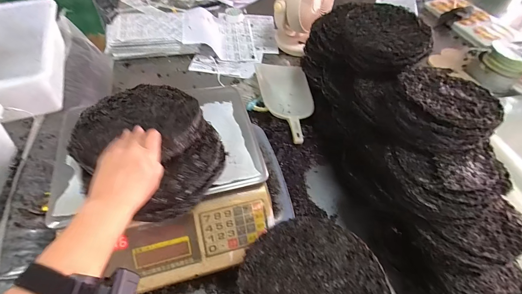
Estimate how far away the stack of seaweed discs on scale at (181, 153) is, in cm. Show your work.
Endpoints: (68, 153), (226, 153)
Actual size ≈ 24.5 cm
Apparent size = 226 − 68 = 158 px
Focal length ≈ 260 px
Distance = focal length × actual size ÷ apparent size = 260 × 24.5 ÷ 158 = 40.3 cm
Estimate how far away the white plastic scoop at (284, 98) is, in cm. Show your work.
Endpoints: (275, 65), (300, 144)
Actual size ≈ 27.7 cm
Apparent size = √((300 − 275)² + (144 − 65)²) = 83 px
Distance = focal length × actual size ÷ apparent size = 260 × 27.7 ÷ 83 = 86.8 cm
